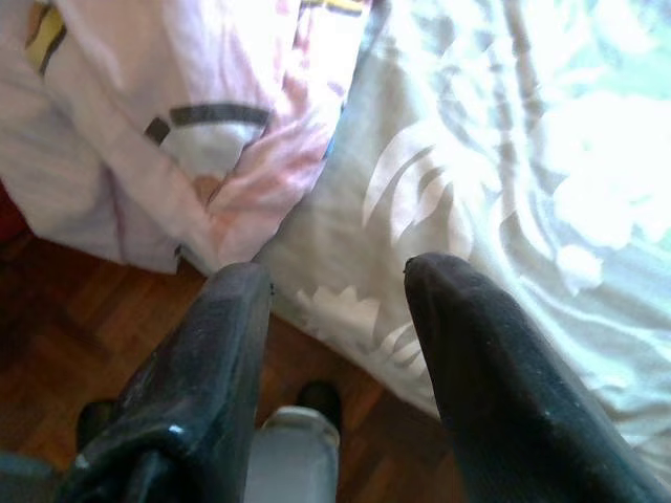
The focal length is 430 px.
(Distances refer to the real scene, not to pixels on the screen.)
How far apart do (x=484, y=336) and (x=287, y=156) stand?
19.3 centimetres

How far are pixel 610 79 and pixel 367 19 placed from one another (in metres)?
0.172

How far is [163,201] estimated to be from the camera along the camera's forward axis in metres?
0.264

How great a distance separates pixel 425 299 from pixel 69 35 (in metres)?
0.245

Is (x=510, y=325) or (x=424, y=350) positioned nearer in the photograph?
(x=510, y=325)

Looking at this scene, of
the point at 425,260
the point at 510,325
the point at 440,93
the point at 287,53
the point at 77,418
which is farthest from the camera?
the point at 77,418

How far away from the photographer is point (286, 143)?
23.6 cm

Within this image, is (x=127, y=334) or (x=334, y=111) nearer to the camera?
(x=334, y=111)

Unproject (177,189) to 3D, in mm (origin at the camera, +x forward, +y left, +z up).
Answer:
(257, 94, 36)

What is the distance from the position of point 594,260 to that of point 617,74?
0.136 metres

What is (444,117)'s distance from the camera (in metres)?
0.270

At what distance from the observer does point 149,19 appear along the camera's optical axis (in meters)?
0.200

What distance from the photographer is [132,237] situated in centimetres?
34.7

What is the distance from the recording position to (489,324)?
6.6 centimetres

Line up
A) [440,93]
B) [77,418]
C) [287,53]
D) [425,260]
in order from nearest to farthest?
[425,260] → [287,53] → [440,93] → [77,418]

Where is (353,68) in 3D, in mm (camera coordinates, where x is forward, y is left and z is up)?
(250, -14, 108)

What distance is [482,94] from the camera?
10.86 inches

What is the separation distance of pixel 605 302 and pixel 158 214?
282 millimetres

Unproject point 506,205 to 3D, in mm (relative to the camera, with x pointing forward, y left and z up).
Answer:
(259, -110, 26)

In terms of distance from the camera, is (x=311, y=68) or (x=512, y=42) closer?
(x=311, y=68)

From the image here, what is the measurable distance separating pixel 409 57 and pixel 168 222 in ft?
0.636

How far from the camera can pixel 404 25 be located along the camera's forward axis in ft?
0.928

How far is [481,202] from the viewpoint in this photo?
258 mm
